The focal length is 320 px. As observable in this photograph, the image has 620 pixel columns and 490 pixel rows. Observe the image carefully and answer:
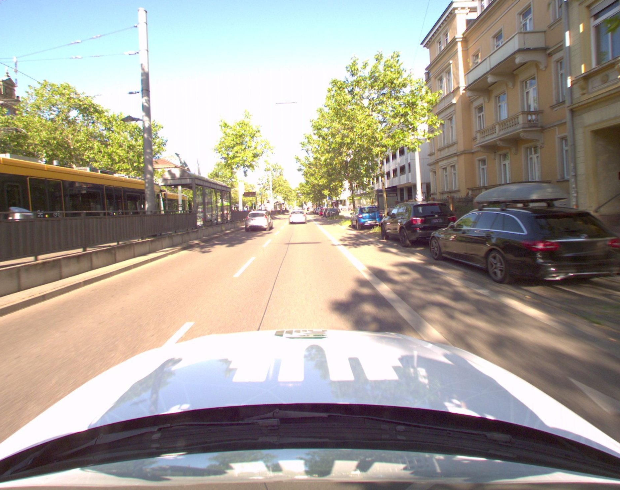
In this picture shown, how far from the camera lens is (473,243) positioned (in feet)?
24.1

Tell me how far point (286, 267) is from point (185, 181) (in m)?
9.92

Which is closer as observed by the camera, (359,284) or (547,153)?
(359,284)

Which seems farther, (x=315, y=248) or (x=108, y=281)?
(x=315, y=248)

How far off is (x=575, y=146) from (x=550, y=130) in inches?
296

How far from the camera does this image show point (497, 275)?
6.52m

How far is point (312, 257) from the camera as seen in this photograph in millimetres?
9879

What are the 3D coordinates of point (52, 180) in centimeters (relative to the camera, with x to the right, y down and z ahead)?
(-940, -231, 1116)

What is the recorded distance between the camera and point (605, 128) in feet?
35.3

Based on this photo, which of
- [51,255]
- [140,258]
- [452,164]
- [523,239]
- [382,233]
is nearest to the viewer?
[523,239]

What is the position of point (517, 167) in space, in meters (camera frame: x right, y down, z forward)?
(12.90, -4.79, 20.25)

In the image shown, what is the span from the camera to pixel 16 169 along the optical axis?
9637 mm

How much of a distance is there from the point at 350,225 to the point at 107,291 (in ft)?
71.1

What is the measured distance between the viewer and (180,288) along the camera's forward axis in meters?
6.37

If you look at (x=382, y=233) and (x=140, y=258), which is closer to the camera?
(x=140, y=258)

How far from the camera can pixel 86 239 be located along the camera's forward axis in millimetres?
7667

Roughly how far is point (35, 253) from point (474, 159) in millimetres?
26884

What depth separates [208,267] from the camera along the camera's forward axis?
8648 mm

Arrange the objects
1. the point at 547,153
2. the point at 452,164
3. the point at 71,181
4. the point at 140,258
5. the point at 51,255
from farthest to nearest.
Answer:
the point at 452,164 > the point at 547,153 > the point at 71,181 > the point at 140,258 > the point at 51,255

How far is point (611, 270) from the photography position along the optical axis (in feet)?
19.0

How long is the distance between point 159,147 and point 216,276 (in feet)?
96.5

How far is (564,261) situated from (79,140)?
42.2 meters

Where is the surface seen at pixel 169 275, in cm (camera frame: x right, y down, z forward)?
(-334, 70, 761)
